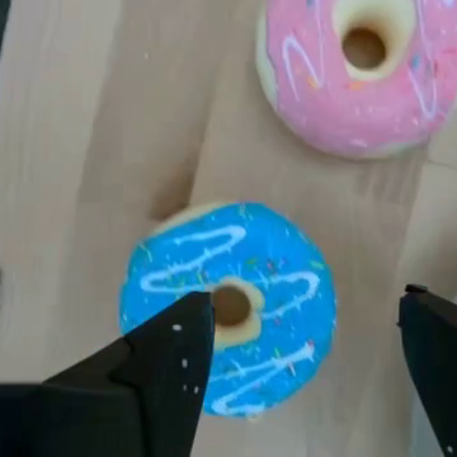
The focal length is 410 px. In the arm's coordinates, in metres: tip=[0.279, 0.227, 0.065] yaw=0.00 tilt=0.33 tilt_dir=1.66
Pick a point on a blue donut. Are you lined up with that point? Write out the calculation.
Blue donut: pixel (241, 241)
Going straight down, the gripper lands at: (300, 278)
Gap right in the picture ≈ -0.020 m
Gap up in the picture ≈ 0.013 m
Picture right, in the arm's axes = (cos(yaw), sin(yaw)) = (cos(0.00), sin(0.00)) = (1.000, 0.000)
Picture up, in the arm's axes = (-sin(yaw), cos(yaw)) = (0.000, 1.000)
Move = gap right × picture right + gap up × picture up = -0.020 × (1.000, 0.000) + 0.013 × (0.000, 1.000) = (-0.020, 0.013) m
Target = tip + move = (0.279, 0.227) + (-0.020, 0.013) = (0.259, 0.240) m
Length of the move = √((-0.020)² + 0.013²) = 0.024 m
Lined up (within 0.02 m)? 0.024 ≥ 0.02, so no
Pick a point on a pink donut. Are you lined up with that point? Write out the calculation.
Pink donut: pixel (362, 113)
Going straight down, the gripper lands at: (300, 278)
Gap right in the picture ≈ 0.022 m
Gap up in the picture ≈ 0.059 m
Picture right, in the arm's axes = (cos(yaw), sin(yaw)) = (cos(0.00), sin(0.00)) = (1.000, 0.000)
Picture up, in the arm's axes = (-sin(yaw), cos(yaw)) = (0.000, 1.000)
Move = gap right × picture right + gap up × picture up = 0.022 × (1.000, 0.000) + 0.059 × (0.000, 1.000) = (0.022, 0.059) m
Target = tip + move = (0.279, 0.227) + (0.022, 0.059) = (0.301, 0.286) m
Length of the move = √(0.022² + 0.059²) = 0.063 m
Lined up (within 0.02 m)? 0.063 ≥ 0.02, so no
